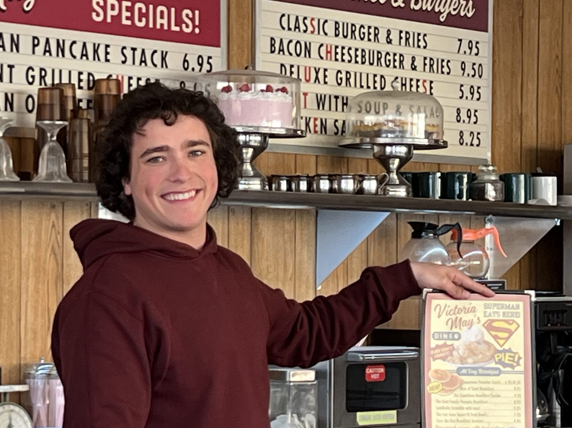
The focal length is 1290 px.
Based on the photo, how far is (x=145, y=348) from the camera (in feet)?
6.63

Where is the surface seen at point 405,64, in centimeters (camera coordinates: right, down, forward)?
(43, -54, 469)

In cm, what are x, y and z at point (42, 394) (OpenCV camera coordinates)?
(-67, 50, 355)

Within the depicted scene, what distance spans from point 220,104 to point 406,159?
0.77m

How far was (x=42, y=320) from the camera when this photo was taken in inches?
147

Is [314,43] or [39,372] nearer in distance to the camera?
[39,372]

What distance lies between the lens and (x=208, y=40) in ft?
13.5

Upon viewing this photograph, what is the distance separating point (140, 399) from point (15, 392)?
1743mm

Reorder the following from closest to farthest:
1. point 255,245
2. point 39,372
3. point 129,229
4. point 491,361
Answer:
point 129,229 < point 491,361 < point 39,372 < point 255,245

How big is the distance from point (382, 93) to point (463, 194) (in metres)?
0.47

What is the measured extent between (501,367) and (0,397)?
1.59 meters

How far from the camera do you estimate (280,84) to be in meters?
4.00

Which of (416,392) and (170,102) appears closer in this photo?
(170,102)

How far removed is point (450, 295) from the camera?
252 cm

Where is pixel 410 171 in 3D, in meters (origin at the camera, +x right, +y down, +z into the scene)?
(0.45, -0.15, 4.70)

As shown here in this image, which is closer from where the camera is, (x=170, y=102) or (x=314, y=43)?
(x=170, y=102)

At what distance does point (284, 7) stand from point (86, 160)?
1.06m

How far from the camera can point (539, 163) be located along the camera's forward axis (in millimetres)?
5194

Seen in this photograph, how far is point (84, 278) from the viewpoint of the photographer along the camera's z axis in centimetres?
210

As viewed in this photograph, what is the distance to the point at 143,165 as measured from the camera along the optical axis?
2.19m

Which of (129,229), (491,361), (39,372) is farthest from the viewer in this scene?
(39,372)

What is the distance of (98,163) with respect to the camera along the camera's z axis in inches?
90.5

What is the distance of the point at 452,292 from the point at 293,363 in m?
0.34
